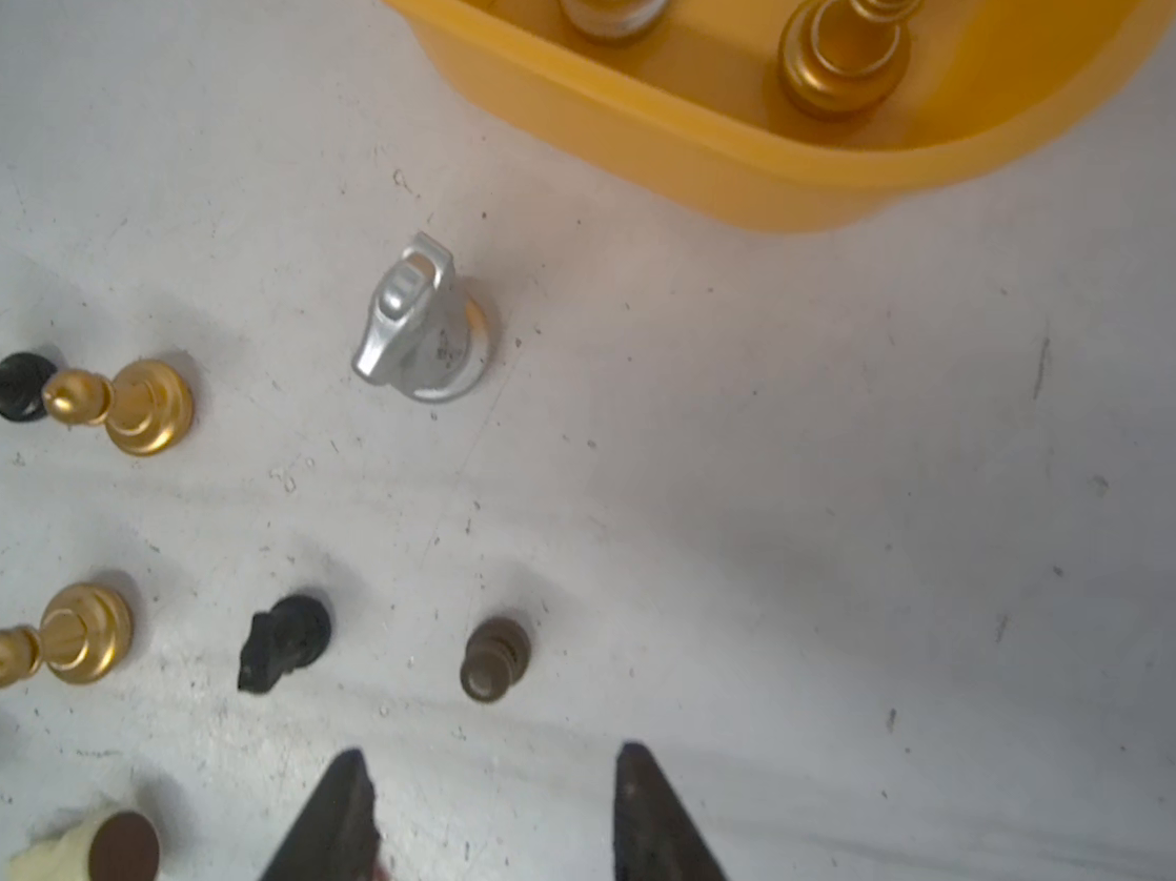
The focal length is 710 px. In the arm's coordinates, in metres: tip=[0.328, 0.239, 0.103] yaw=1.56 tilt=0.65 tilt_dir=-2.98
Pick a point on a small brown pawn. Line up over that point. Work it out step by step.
Small brown pawn: at (494, 657)
Spot straight below the gripper: (534, 669)
Error right in the image ≈ -0.008 m
Error up in the image ≈ 0.006 m
Image right, in the arm's axes = (cos(yaw), sin(yaw)) = (cos(1.56), sin(1.56)) = (0.011, 1.000)
Image up, in the arm's axes = (-sin(yaw), cos(yaw)) = (-1.000, 0.011)
Move = error right · image right + error up · image up = -0.008 · (0.011, 1.000) + 0.006 · (-1.000, 0.011) = (-0.006, -0.008) m
Goal = tip + move = (0.328, 0.239) + (-0.006, -0.008) = (0.322, 0.231) m
Length of the move = √((-0.006)² + (-0.008)²) = 0.010 m
Lined up already (within 0.02 m)? 0.010 < 0.02, so yes
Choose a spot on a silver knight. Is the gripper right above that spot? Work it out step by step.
Silver knight: at (424, 323)
Spot straight below the gripper: (534, 669)
Error right in the image ≈ -0.020 m
Error up in the image ≈ 0.072 m
Image right, in the arm's axes = (cos(yaw), sin(yaw)) = (cos(1.56), sin(1.56)) = (0.011, 1.000)
Image up, in the arm's axes = (-sin(yaw), cos(yaw)) = (-1.000, 0.011)
Move = error right · image right + error up · image up = -0.020 · (0.011, 1.000) + 0.072 · (-1.000, 0.011) = (-0.072, -0.019) m
Goal = tip + move = (0.328, 0.239) + (-0.072, -0.019) = (0.256, 0.220) m
Length of the move = √((-0.072)² + (-0.019)²) = 0.074 m
Lined up (within 0.02 m)? 0.074 ≥ 0.02, so no
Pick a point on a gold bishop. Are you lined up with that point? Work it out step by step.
Gold bishop: at (858, 18)
Spot straight below the gripper: (534, 669)
Error right in the image ≈ 0.075 m
Error up in the image ≈ 0.135 m
Image right, in the arm's axes = (cos(yaw), sin(yaw)) = (cos(1.56), sin(1.56)) = (0.011, 1.000)
Image up, in the arm's axes = (-sin(yaw), cos(yaw)) = (-1.000, 0.011)
Move = error right · image right + error up · image up = 0.075 · (0.011, 1.000) + 0.135 · (-1.000, 0.011) = (-0.134, 0.076) m
Goal = tip + move = (0.328, 0.239) + (-0.134, 0.076) = (0.194, 0.315) m
Length of the move = √((-0.134)² + 0.076²) = 0.154 m
Lined up (within 0.02 m)? 0.154 ≥ 0.02, so no
